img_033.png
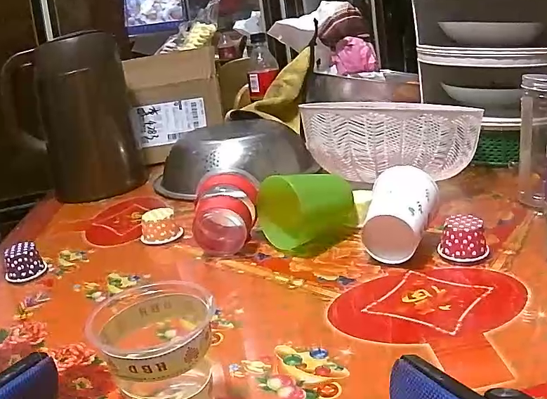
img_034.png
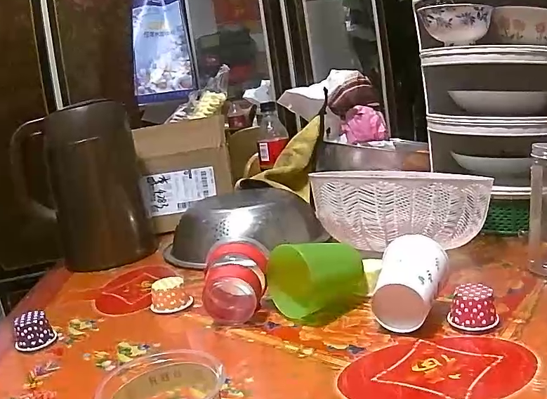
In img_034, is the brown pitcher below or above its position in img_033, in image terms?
below
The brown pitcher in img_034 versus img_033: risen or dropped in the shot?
dropped
